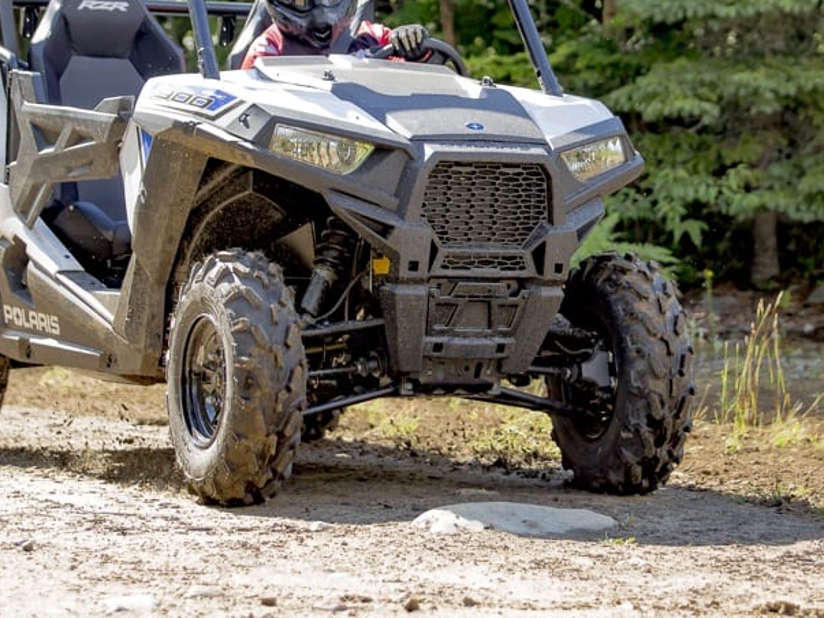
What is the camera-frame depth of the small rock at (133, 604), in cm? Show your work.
Edge pixels: (103, 604), (157, 604)
Physical size parallel to the image plane ≈ 13.6 cm
Size in pixels = 157 - 103 = 54 px
Focal length ≈ 4090 px
Distance from the camera = focal length · physical size / size in pixels = 4090 · 13.6 / 54 = 1030.1 cm
